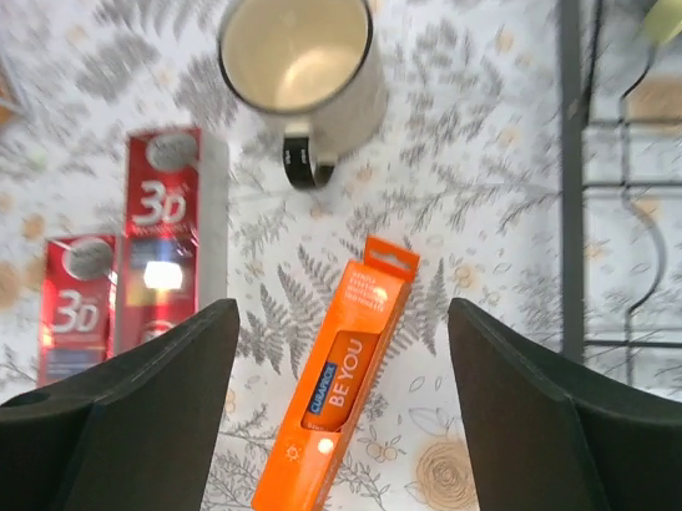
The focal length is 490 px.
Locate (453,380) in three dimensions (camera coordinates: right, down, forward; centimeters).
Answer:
(7.0, 7.8, 30.6)

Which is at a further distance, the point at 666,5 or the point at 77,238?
the point at 77,238

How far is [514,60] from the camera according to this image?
1.062 ft

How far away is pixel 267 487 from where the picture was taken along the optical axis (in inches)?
11.27

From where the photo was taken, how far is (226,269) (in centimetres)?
34.8

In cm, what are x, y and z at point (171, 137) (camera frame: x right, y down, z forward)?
(-11.3, -7.9, 32.7)

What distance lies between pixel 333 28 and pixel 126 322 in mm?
223

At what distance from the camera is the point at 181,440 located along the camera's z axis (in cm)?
10.0

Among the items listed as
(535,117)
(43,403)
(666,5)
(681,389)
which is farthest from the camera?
(535,117)

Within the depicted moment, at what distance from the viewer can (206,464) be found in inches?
4.65

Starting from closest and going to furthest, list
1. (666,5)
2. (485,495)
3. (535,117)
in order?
(485,495) < (666,5) < (535,117)

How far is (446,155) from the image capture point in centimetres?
32.5

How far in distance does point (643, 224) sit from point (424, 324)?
5.71 inches

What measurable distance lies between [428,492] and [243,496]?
121mm

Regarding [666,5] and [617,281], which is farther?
[617,281]

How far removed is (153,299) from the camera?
0.314 metres

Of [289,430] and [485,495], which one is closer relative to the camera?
[485,495]

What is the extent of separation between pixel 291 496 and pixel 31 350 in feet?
0.778

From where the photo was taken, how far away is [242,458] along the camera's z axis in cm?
32.8

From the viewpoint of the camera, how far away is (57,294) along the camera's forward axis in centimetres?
32.9

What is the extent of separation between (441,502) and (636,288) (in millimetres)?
174

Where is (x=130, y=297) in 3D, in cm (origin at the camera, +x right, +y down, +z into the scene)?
(-13.7, 2.7, 31.8)
